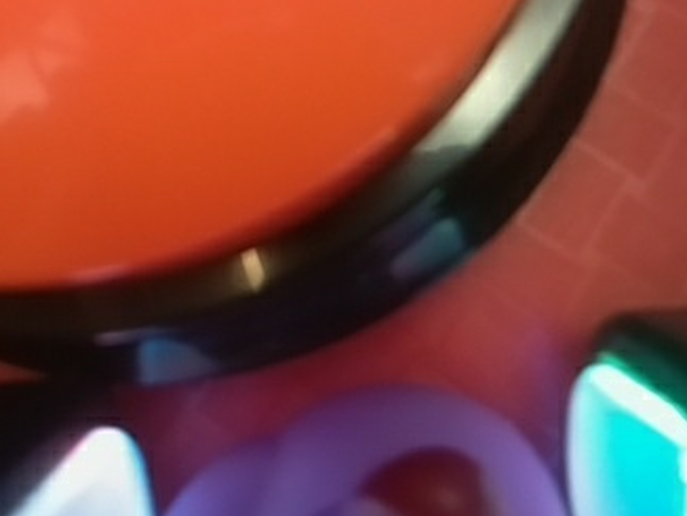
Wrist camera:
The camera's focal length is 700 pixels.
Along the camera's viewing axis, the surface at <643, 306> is 6 cm out.
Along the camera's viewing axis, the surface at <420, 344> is 7 cm out.
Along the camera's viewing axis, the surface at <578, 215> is 7 cm out.
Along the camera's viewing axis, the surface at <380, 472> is 7 cm out.
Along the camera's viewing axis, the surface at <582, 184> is 7 cm out.
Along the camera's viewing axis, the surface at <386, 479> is 7 cm out.
